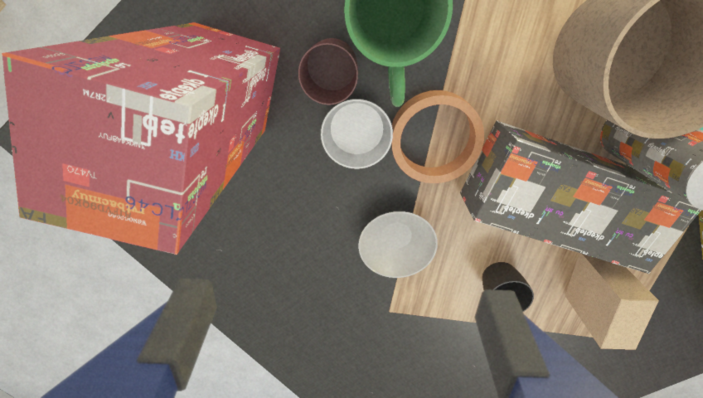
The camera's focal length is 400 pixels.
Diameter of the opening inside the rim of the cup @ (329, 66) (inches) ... 2 inches
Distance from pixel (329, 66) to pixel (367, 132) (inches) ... 3 inches
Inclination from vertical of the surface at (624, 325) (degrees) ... 90 degrees
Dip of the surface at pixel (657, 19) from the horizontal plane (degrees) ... 0 degrees
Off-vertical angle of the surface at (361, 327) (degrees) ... 90 degrees
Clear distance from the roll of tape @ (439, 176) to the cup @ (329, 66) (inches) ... 2 inches
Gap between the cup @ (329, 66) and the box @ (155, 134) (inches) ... 1 inch
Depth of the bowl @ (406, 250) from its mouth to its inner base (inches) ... 1 inch
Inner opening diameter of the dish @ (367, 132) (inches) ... 3 inches
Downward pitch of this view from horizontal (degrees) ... 63 degrees
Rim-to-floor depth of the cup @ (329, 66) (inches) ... 2 inches
